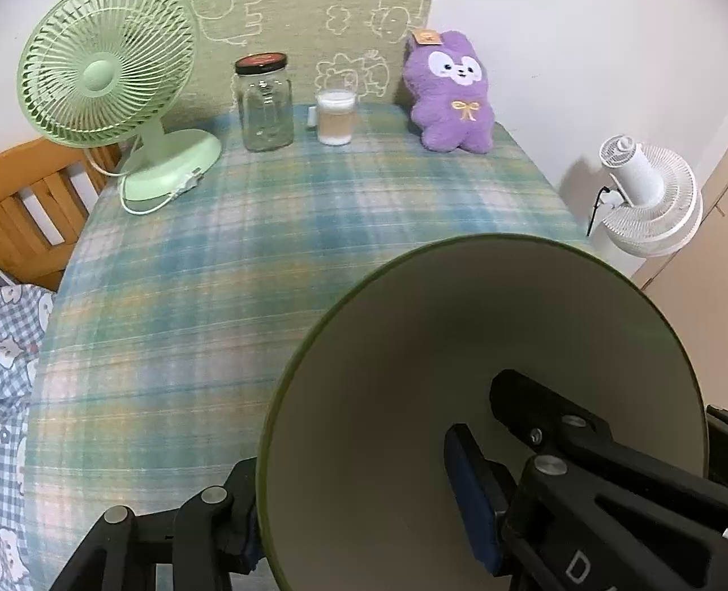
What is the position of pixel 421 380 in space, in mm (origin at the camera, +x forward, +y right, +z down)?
(110, 19, 28)

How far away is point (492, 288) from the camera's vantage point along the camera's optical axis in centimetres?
10.1

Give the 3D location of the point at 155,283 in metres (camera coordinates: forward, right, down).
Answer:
(0.320, -0.220, -0.018)

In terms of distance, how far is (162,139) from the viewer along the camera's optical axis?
409mm

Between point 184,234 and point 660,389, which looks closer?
point 660,389

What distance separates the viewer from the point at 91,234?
0.364m

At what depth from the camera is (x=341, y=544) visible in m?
0.075

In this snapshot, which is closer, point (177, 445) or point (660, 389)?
point (660, 389)

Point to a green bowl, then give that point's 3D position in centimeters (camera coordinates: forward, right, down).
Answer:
[395, 395], at (10.6, 1.0, 3.1)

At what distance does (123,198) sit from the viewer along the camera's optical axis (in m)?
0.395

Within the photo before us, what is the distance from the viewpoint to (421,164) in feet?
1.527

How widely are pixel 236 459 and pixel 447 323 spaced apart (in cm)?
20.8

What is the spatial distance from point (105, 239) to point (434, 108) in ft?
1.600

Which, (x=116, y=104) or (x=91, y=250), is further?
(x=91, y=250)

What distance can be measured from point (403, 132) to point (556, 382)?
0.511 meters

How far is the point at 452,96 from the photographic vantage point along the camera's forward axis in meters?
0.443

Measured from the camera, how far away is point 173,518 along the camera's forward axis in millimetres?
62

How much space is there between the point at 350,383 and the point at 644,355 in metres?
0.092
